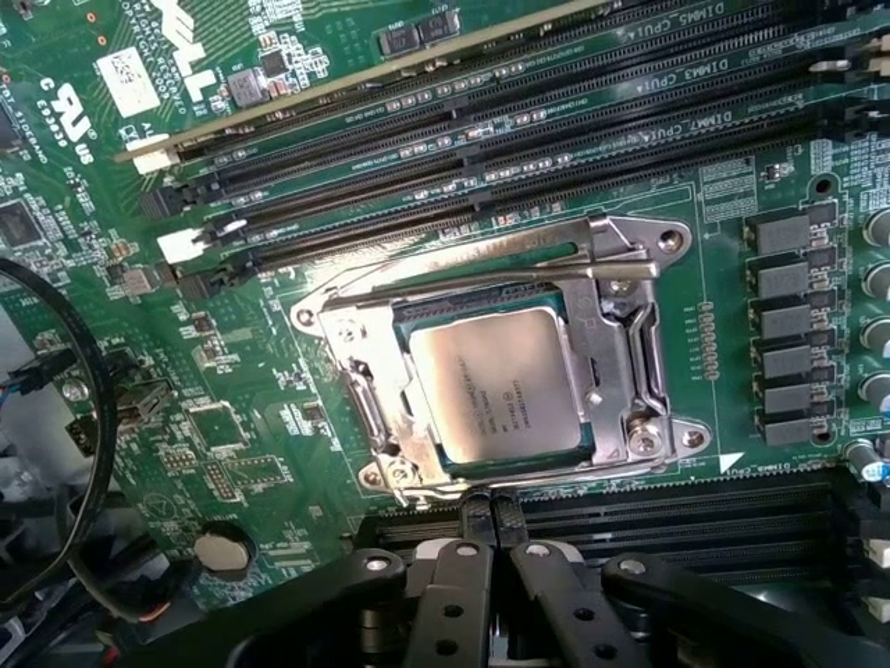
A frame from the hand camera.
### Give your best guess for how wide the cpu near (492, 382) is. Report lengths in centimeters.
4.6 centimeters

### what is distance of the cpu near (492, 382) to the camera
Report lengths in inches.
5.6 inches

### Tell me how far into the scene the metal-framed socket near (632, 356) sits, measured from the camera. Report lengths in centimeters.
13.7 centimeters

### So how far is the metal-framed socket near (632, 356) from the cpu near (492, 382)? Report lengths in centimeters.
3.5 centimeters

